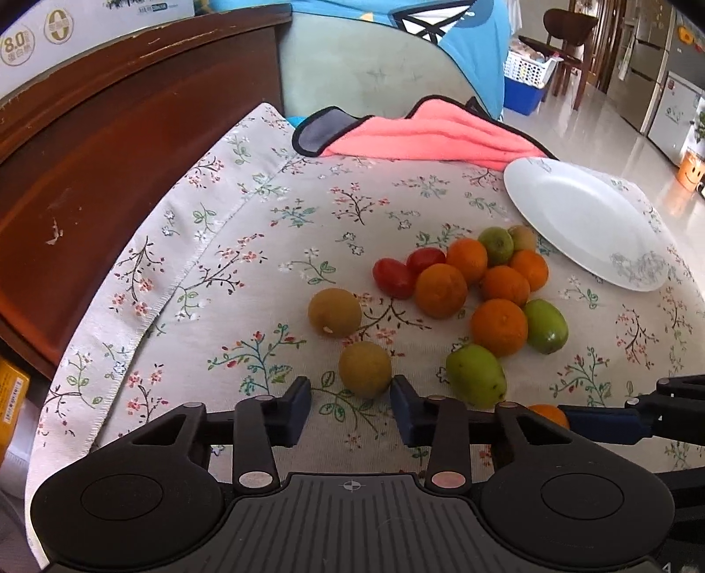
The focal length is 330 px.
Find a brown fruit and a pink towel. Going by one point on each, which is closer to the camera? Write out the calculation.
Brown fruit: pixel (365, 369), depth ≈ 15.4 cm
Pink towel: pixel (441, 137), depth ≈ 32.1 cm
Depths: 15.4 < 32.1
Closer to the camera: brown fruit
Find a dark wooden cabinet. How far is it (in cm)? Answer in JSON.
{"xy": [110, 154], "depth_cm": 17.0}
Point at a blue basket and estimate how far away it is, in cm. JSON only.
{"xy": [525, 93], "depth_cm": 128.3}
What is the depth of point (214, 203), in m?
0.261
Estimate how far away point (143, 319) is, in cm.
18.7
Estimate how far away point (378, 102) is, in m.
0.398
